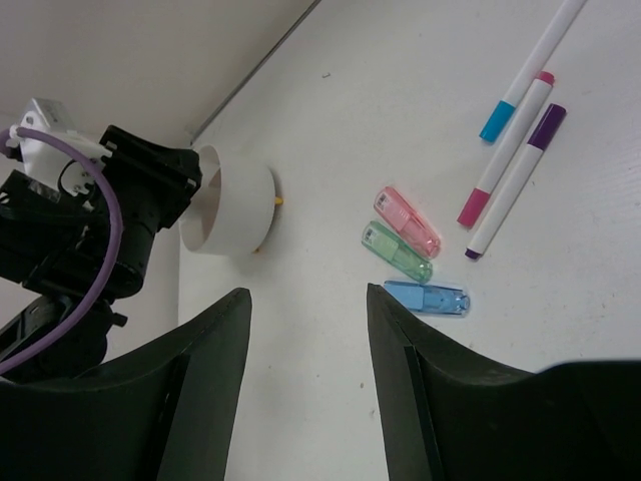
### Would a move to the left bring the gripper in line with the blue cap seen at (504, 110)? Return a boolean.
False

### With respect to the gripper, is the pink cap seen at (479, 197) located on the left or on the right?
Right

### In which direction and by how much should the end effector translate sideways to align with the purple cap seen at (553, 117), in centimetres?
Right by 16.6 centimetres

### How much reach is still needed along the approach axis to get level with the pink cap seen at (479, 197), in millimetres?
141 millimetres

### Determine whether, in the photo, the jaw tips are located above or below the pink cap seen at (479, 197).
Below

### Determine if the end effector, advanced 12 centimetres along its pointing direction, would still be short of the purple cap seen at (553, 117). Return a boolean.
True

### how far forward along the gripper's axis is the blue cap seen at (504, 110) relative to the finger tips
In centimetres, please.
18.7 centimetres

